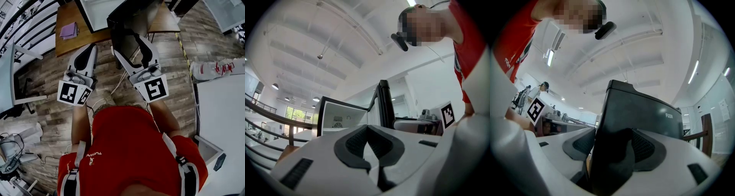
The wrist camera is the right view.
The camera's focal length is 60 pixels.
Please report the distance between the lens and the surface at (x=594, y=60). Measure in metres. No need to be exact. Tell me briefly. The surface at (x=594, y=60) appears at a camera distance of 2.2m.
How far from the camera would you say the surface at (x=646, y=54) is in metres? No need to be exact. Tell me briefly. In this image, the depth of the surface at (x=646, y=54) is roughly 1.8m.
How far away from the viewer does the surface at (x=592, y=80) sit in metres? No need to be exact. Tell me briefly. From the lens, the surface at (x=592, y=80) is about 3.7m away.
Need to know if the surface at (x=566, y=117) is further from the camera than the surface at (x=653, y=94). no
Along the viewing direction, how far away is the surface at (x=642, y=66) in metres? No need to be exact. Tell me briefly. The distance between the lens and the surface at (x=642, y=66) is 2.2m.
